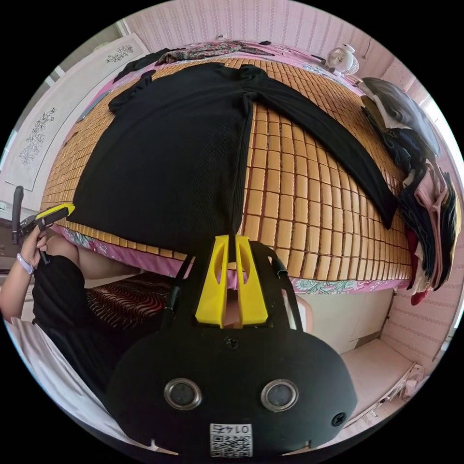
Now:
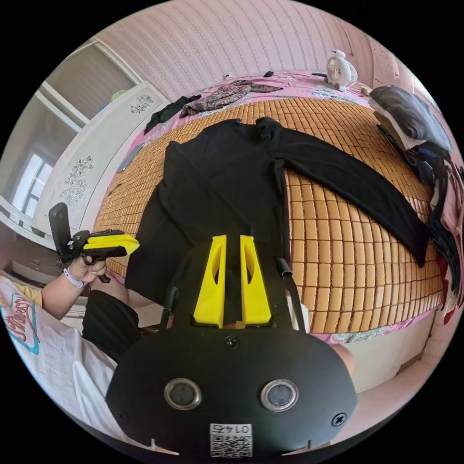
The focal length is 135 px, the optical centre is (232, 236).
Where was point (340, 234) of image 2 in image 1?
[306, 171]
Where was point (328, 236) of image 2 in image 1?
[292, 169]
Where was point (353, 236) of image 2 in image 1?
[320, 176]
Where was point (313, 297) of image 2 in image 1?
[273, 230]
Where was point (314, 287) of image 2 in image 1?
[275, 219]
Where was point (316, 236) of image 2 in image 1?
[279, 167]
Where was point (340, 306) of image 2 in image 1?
[305, 246]
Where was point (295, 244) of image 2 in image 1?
[254, 172]
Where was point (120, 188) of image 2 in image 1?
[75, 137]
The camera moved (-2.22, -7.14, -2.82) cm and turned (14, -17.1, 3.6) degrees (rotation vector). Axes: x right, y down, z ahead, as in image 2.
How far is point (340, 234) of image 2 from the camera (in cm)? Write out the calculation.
In image 1: (306, 171)
Lens distortion: too large to triangulate
Depth by eye ≈ 20.0 cm
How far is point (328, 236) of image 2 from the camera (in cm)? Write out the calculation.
In image 1: (292, 169)
Lens distortion: too large to triangulate
Depth by eye ≈ 20.8 cm
